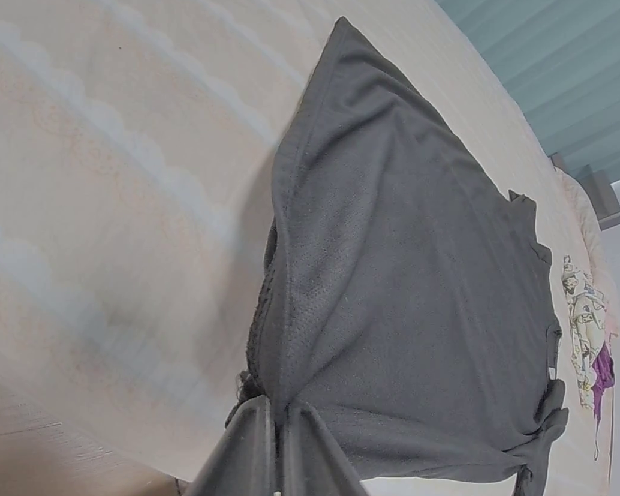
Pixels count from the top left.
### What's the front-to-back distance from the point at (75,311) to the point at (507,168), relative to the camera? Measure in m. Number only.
0.488

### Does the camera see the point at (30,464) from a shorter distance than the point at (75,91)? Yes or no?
no

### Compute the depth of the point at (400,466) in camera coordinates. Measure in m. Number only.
0.179

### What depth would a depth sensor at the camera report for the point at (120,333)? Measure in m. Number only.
0.114

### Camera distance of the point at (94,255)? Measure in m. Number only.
0.114

